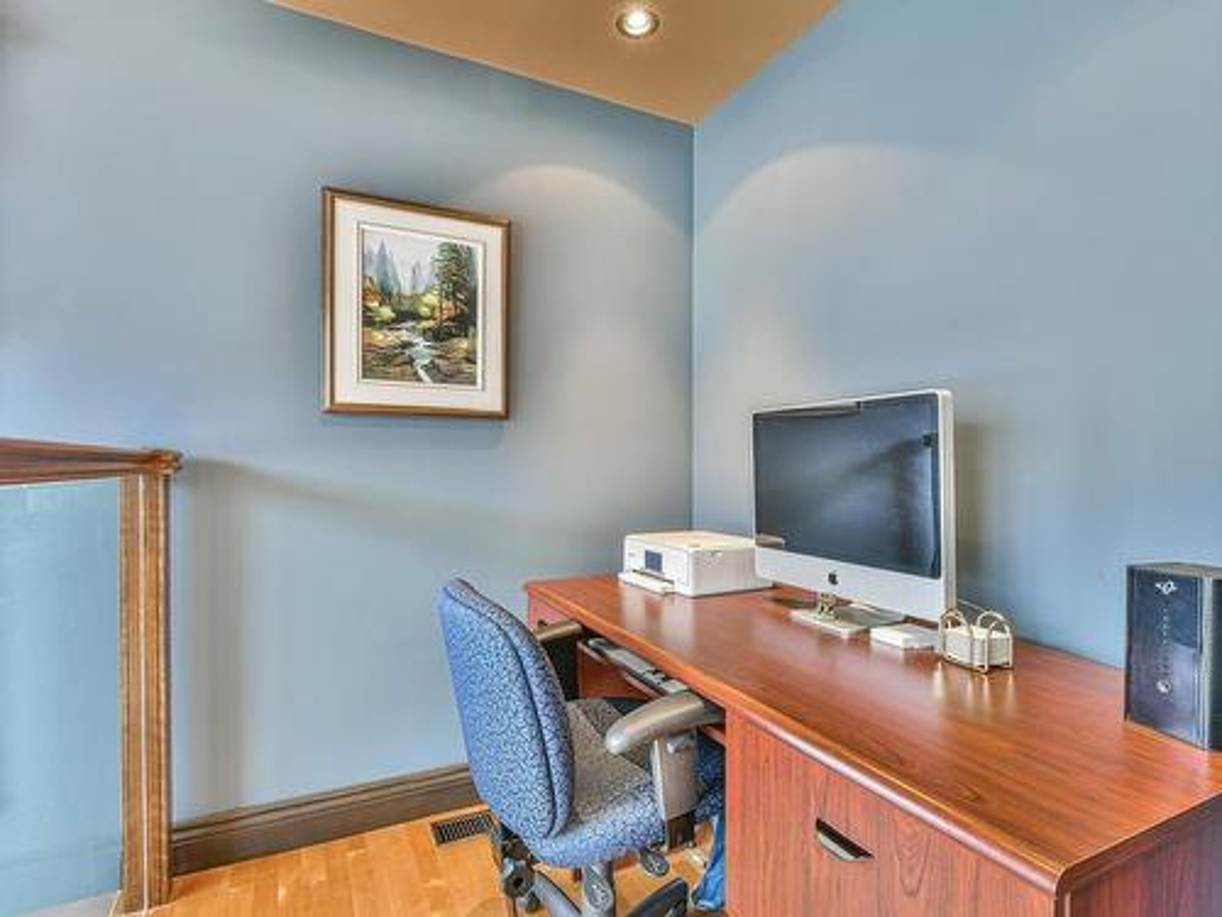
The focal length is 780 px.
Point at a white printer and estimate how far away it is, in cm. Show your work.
Pixel: (690, 563)
Edge pixels: (624, 558), (768, 583)
Size in the image = sqrt((768 - 624)^2 + (583 - 558)^2) = 146 px
True size ≈ 36.7 cm
Depth = focal length * true size / size in the image = 780 * 36.7 / 146 = 196.1 cm
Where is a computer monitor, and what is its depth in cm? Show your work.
Pixel: (859, 500)
Edge pixels: (797, 407), (937, 617)
Size in the image = sqrt((937 - 797)^2 + (617 - 407)^2) = 252 px
True size ≈ 50.9 cm
Depth = focal length * true size / size in the image = 780 * 50.9 / 252 = 157.5 cm
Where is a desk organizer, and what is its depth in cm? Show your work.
Pixel: (976, 639)
Edge pixels: (939, 632), (1013, 649)
Size in the image = sqrt((1013 - 939)^2 + (649 - 632)^2) = 76 px
True size ≈ 13.3 cm
Depth = focal length * true size / size in the image = 780 * 13.3 / 76 = 136.5 cm
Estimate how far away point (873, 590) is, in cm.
155.3
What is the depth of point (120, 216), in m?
1.81
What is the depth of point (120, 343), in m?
1.81
